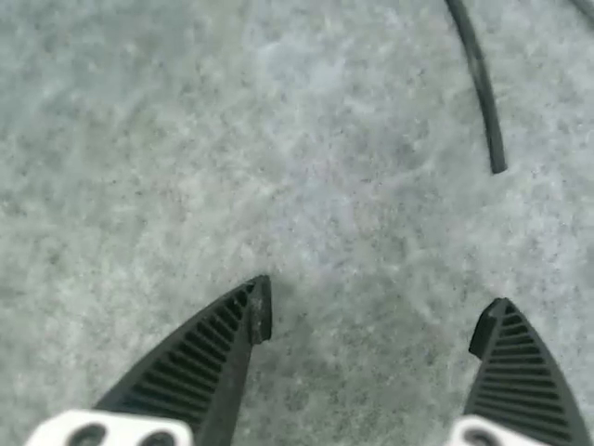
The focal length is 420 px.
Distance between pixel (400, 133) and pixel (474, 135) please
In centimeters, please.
3.2 centimeters
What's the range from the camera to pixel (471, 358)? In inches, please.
6.1 inches
